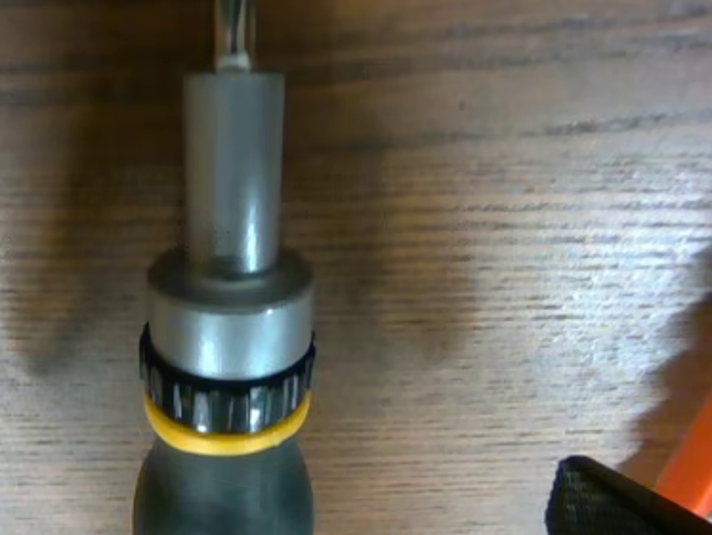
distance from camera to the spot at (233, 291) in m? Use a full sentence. Seen from the camera, the spot at (233, 291) lies at a depth of 0.075 meters.
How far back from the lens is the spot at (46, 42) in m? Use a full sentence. In this image, the depth of the spot at (46, 42) is roughly 0.074 meters.
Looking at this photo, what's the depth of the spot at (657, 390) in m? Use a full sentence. From where the picture was taken, the spot at (657, 390) is about 0.123 meters away.
